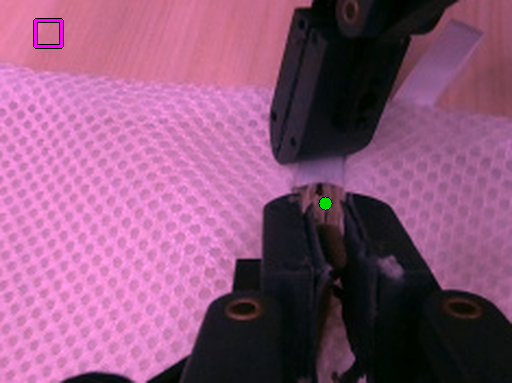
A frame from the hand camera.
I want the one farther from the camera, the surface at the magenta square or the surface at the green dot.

The surface at the magenta square

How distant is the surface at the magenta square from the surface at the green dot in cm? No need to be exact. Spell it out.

Twelve centimetres

